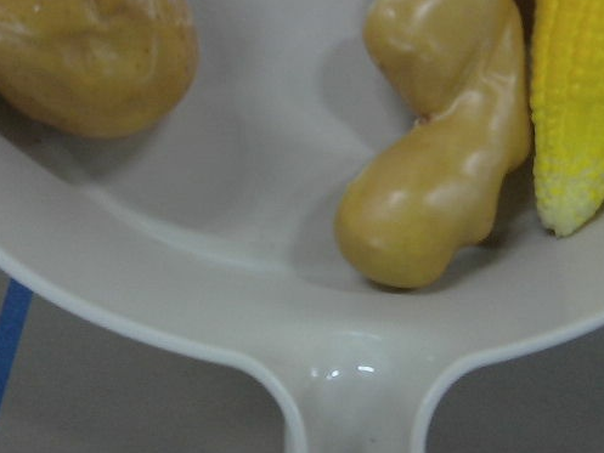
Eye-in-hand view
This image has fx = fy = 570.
Operator: Looking at this photo, what's the depth of the point at 552,63?
(A) 9 cm
(B) 15 cm
Robot: B
Operator: Of the two, the point at 199,175 and the point at 596,429, which is closest to the camera?
(A) the point at 596,429
(B) the point at 199,175
Robot: B
Operator: How much greater is the camera distance to the point at 314,90 than to the point at 90,39?
(A) 5 cm
(B) 1 cm
(C) 9 cm
(D) 3 cm
Robot: A
Operator: what is distance of the point at 270,34 to the camera
(A) 13 cm
(B) 18 cm
Robot: B
